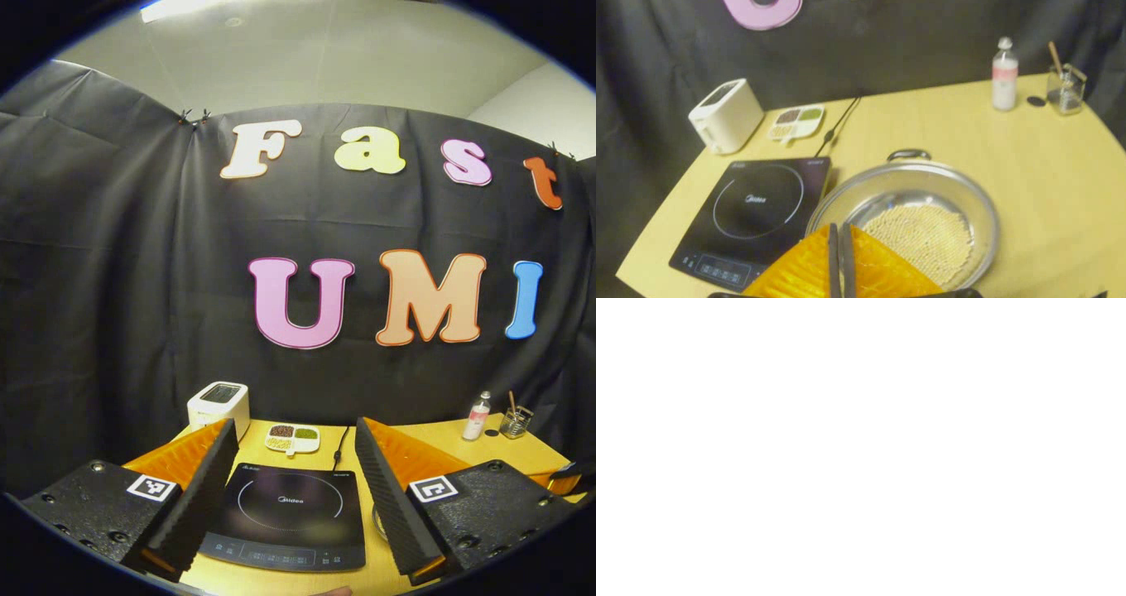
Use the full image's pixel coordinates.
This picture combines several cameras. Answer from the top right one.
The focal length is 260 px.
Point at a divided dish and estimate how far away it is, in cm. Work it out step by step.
Position in the image: (795, 122)
Edge pixels: (769, 129), (822, 117)
Size in pixels = √((822 − 769)² + (129 − 117)²) = 54 px
Actual size ≈ 15.9 cm
Depth = focal length × actual size / size in pixels = 260 × 15.9 / 54 = 76.6 cm
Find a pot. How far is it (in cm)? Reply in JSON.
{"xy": [910, 220], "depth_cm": 38.6}
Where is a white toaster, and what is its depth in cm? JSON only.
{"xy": [725, 115], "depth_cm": 68.2}
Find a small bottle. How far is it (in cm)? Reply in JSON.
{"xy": [1004, 75], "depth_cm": 51.4}
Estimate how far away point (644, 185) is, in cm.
80.8
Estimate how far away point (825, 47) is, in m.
0.71
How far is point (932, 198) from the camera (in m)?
0.41
